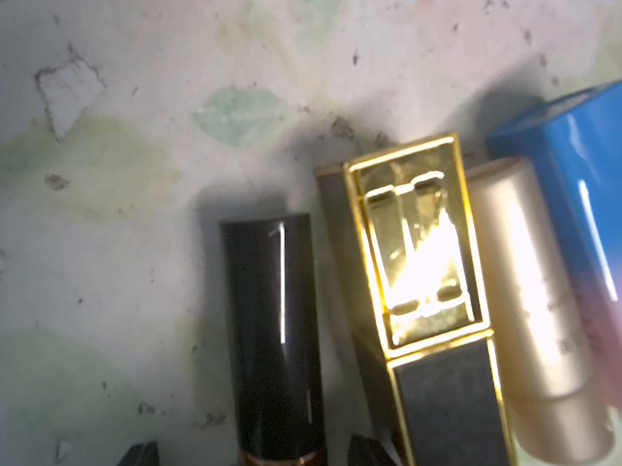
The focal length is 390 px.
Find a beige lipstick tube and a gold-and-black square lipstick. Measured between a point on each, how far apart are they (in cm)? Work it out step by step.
Beige lipstick tube: at (545, 359), depth: about 8.1 cm
Gold-and-black square lipstick: at (395, 196), depth: about 7.2 cm
Difference in the image plane: about 4.6 cm
Depth difference = 8.1 - 7.2 = 0.9 cm
Distance = sqrt(difference in the image plane^2 + depth difference^2) = sqrt(4.6^2 + 0.9^2) = 4.7 cm
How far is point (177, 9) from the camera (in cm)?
8.6
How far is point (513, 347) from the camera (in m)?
0.082
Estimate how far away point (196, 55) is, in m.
0.087
